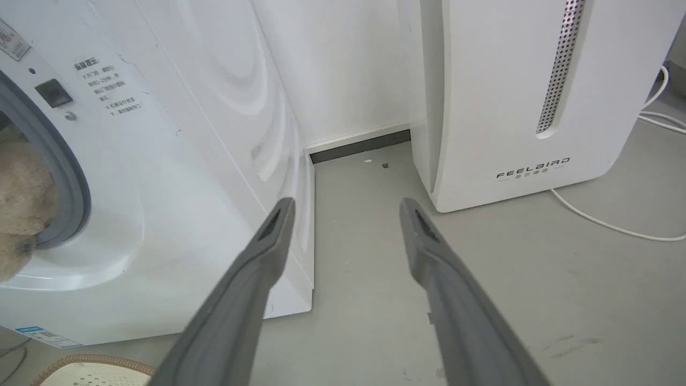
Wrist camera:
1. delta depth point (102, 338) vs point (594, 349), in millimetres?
Estimated 159 mm.
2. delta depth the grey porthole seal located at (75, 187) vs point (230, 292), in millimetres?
Estimated 223 mm.
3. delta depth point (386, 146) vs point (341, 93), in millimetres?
Estimated 124 mm.
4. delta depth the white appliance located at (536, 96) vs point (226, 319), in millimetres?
Estimated 340 mm.
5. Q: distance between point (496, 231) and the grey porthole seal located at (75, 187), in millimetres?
Looks like 686 mm.
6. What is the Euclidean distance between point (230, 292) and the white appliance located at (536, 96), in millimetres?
About 501 mm.
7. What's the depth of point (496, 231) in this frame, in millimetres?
That's 547 mm.
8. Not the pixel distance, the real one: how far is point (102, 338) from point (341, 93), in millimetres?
797 mm or so.
